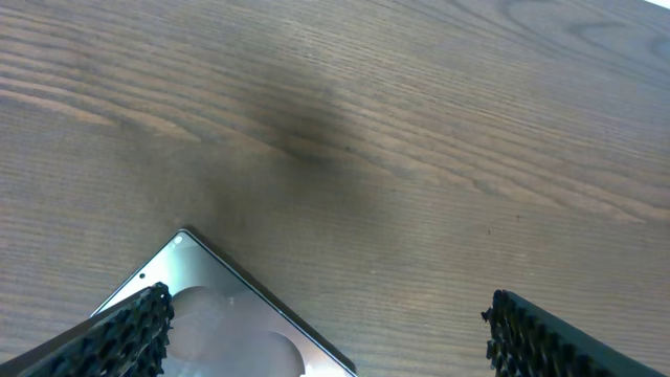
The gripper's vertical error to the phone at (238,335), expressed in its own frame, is 11.5 centimetres down.
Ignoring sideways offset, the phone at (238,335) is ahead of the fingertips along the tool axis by 8.9 centimetres.
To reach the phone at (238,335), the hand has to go left.
